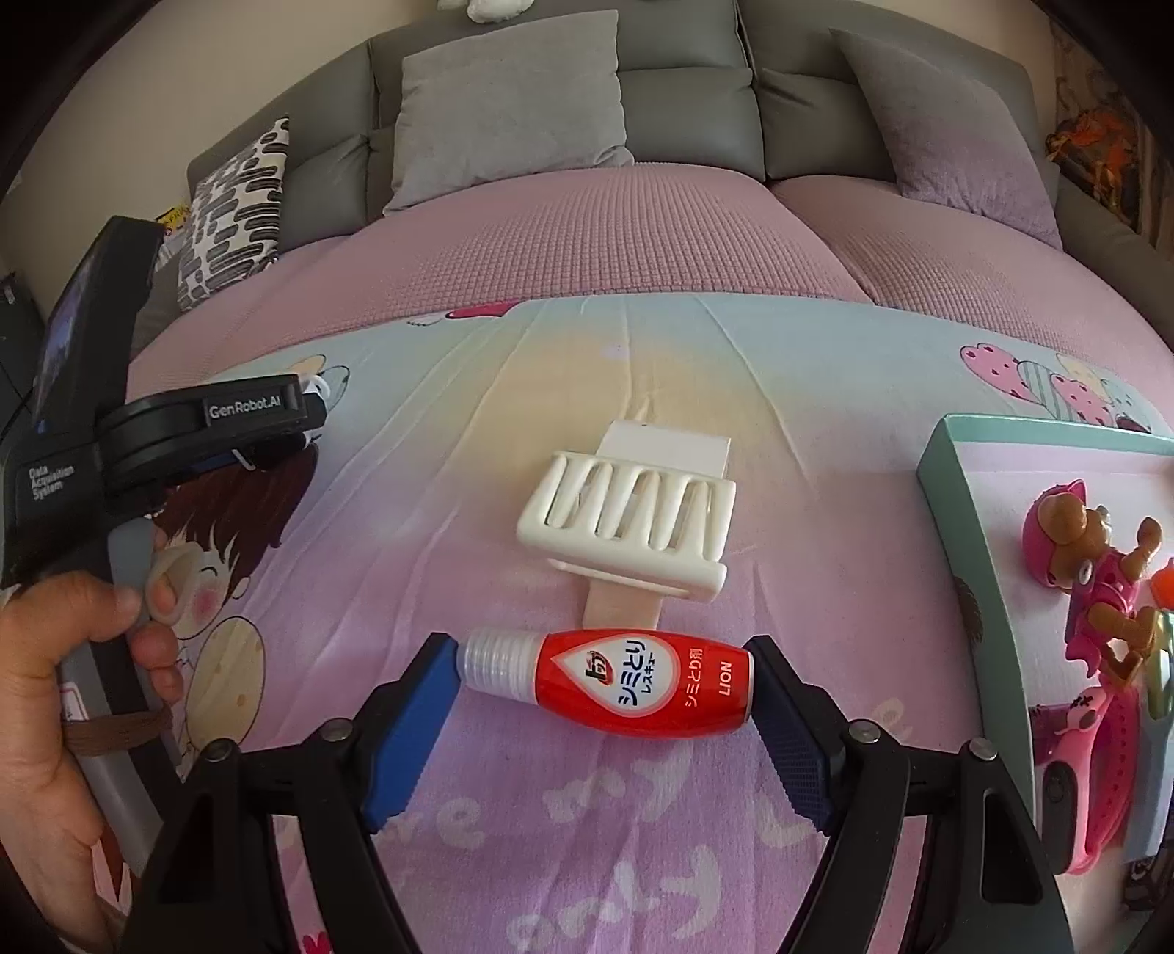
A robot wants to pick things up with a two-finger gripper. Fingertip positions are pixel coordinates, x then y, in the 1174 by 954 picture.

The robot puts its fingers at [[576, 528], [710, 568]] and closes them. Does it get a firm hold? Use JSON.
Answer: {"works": false, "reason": "too_narrow"}

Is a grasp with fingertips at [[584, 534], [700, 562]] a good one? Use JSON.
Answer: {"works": false, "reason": "too_narrow"}

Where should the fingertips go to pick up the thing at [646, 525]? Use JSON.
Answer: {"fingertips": [[514, 611], [748, 525]]}

